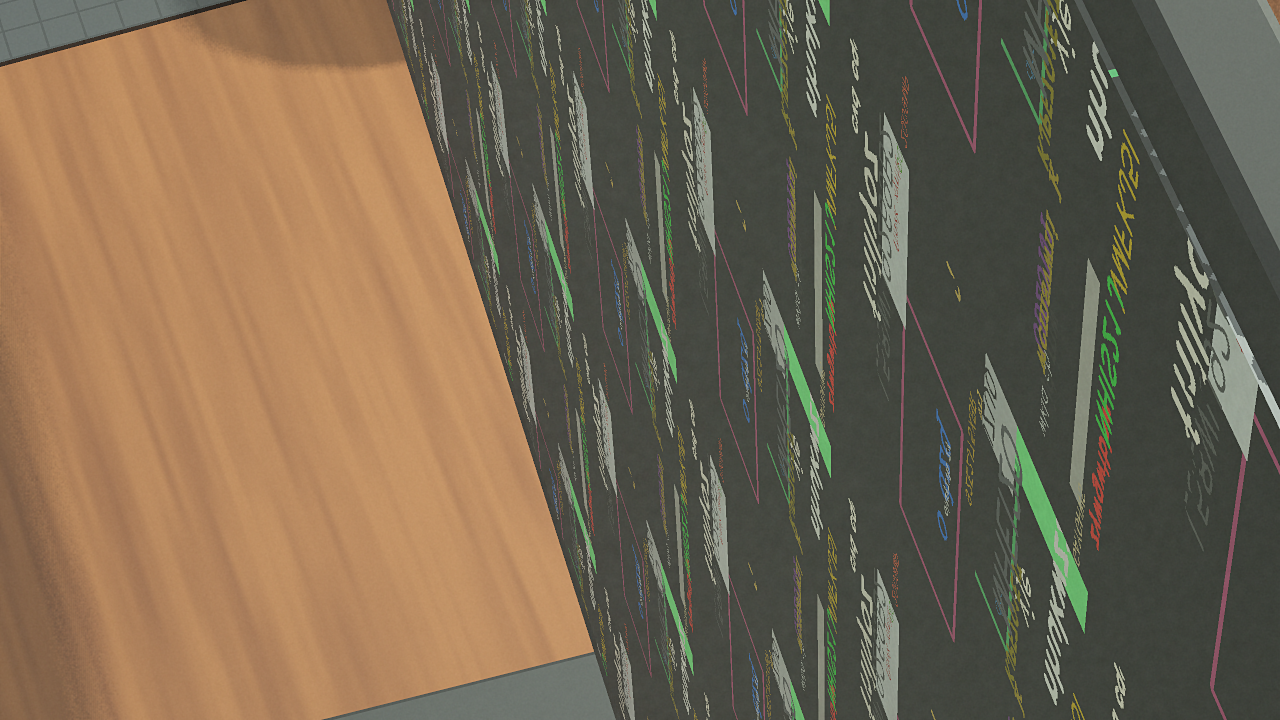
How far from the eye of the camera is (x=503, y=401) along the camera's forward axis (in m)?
0.79

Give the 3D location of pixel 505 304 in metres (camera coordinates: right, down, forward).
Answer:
(-0.024, -0.010, 0.654)

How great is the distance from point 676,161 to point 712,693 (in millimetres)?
104

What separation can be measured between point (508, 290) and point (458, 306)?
0.17 metres

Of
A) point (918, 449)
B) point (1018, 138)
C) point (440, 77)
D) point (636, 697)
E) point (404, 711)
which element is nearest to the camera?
point (1018, 138)

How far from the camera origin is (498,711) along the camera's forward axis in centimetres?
73.4

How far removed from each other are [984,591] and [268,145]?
21.33 inches

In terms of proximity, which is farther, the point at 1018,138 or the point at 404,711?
the point at 404,711

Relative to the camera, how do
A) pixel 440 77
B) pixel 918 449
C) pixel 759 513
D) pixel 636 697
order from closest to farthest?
pixel 918 449 → pixel 759 513 → pixel 636 697 → pixel 440 77

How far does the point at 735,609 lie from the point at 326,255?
0.37 meters

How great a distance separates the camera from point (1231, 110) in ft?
0.74

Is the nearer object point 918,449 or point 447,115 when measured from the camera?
point 918,449

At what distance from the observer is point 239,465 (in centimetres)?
78.6

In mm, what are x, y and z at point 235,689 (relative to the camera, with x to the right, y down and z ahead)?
(-81, 66, 752)

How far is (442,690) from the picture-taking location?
0.74 meters

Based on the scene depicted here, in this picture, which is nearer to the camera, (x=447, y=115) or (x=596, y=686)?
(x=447, y=115)

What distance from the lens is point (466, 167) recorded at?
66.4 centimetres

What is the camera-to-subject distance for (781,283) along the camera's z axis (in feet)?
1.24

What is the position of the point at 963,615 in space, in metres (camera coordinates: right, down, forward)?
(0.028, 0.022, 0.327)

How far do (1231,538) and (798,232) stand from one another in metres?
0.13

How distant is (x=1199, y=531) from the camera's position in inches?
9.66

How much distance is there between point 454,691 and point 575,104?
0.26m

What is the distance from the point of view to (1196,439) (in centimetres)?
24.1
